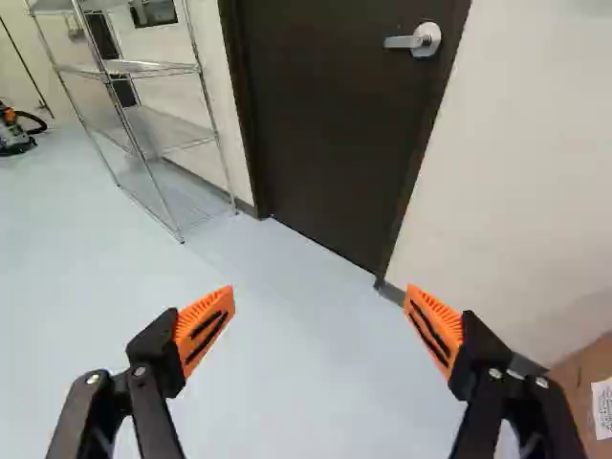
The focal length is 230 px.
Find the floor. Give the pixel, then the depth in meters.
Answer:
(287, 343), 1.005 meters

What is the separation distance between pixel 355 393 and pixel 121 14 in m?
2.568

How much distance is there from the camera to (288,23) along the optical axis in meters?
0.862

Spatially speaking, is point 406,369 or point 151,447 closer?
point 151,447

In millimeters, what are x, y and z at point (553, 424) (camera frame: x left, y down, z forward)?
(-91, 70, 81)

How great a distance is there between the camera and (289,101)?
1041mm

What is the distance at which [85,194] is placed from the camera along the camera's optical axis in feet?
6.363

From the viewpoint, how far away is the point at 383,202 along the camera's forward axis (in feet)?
3.304

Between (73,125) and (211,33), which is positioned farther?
(73,125)

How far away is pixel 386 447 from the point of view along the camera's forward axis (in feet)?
2.458

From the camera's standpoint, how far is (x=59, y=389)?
0.846m

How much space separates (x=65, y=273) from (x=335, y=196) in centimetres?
160.1

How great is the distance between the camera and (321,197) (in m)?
1.236

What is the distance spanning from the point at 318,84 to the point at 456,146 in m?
0.583

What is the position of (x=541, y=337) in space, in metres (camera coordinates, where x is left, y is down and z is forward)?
(-0.801, 0.345, 0.776)

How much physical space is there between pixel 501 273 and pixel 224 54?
1467mm

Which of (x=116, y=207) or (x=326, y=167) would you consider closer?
(x=326, y=167)

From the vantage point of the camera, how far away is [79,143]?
2.855 metres
